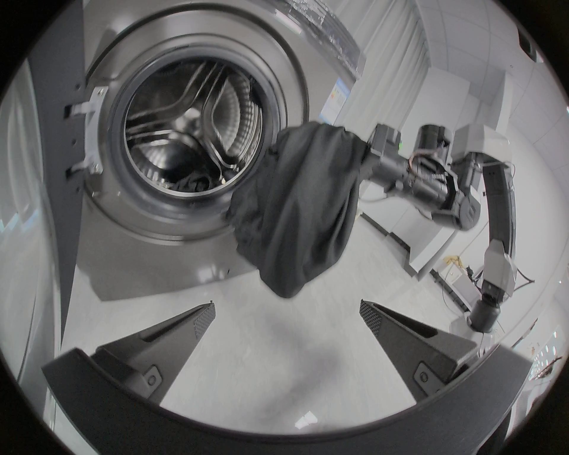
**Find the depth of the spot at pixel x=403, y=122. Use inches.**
around 62.6in

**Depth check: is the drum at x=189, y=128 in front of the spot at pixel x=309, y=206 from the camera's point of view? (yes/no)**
no

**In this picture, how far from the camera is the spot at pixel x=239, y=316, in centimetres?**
around 46.5cm

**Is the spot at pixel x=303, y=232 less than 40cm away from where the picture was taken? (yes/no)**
yes

